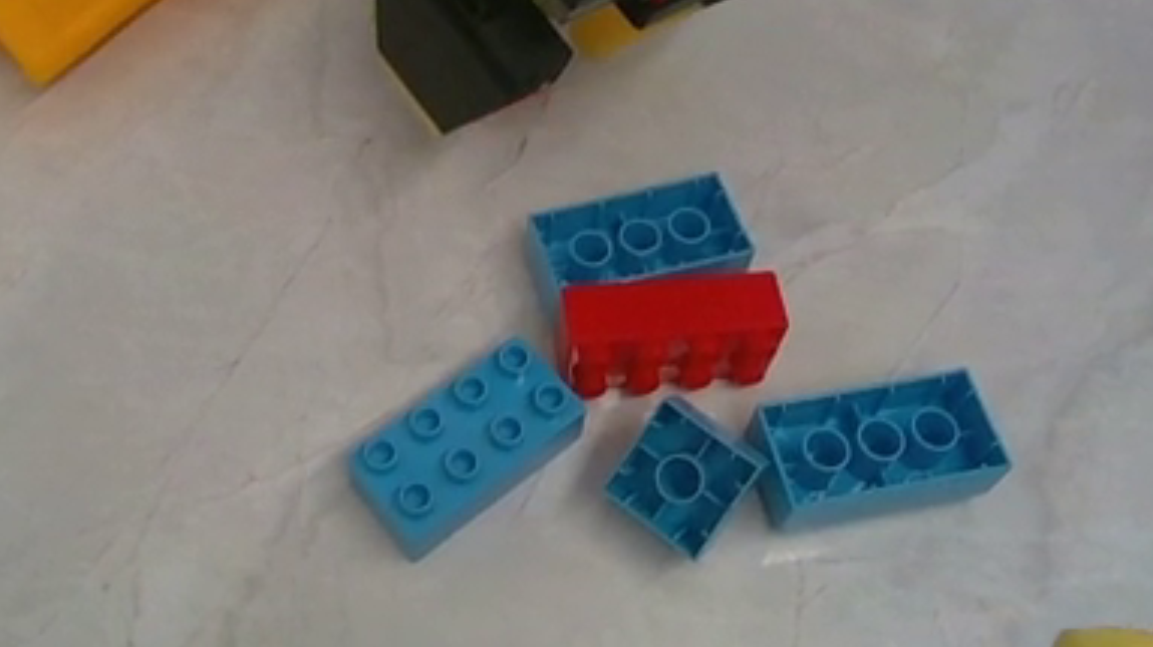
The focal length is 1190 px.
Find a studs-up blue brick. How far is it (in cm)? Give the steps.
Position in the image: (507, 416)
Edge pixels: (374, 513), (557, 376)
Span in pixels = sqrt((557 - 374)**2 + (513 - 376)**2) = 229 px
Actual span ~ 6.4 cm
Distance = focal length * actual span / span in pixels = 1190 * 6.4 / 229 = 33.3 cm
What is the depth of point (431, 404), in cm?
33.4
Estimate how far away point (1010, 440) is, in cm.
35.0
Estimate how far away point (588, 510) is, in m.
0.339
